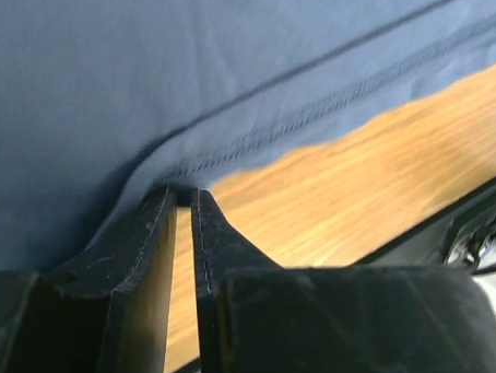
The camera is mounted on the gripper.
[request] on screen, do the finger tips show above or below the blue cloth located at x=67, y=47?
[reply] below
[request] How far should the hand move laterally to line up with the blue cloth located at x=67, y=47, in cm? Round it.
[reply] 3 to the left
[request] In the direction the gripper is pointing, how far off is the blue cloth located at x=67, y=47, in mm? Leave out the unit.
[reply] 5
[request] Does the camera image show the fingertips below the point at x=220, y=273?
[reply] no
